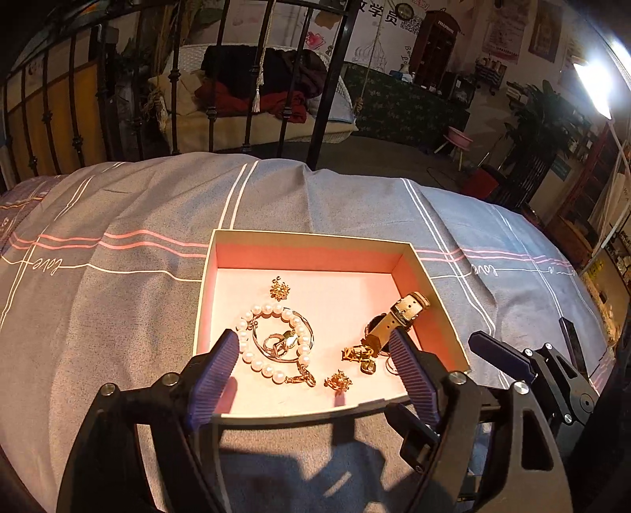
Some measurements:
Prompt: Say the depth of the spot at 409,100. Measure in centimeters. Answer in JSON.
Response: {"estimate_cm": 195.1}

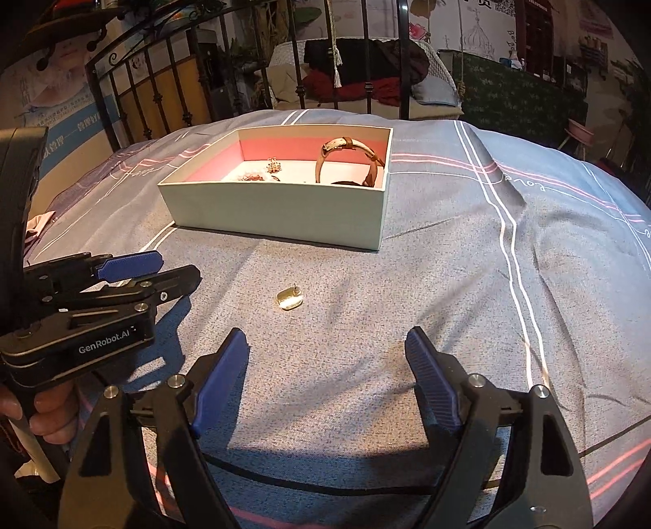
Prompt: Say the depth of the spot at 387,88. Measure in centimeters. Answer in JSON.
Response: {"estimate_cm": 107.3}

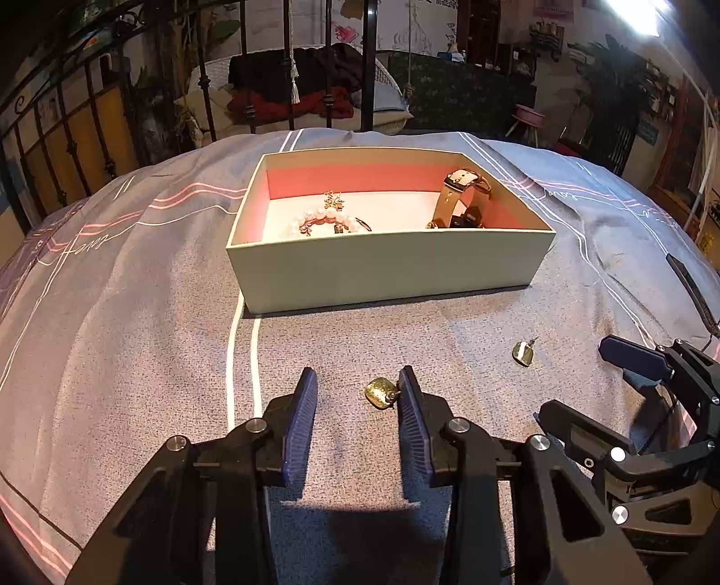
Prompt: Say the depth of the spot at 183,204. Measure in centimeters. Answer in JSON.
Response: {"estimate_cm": 23.2}

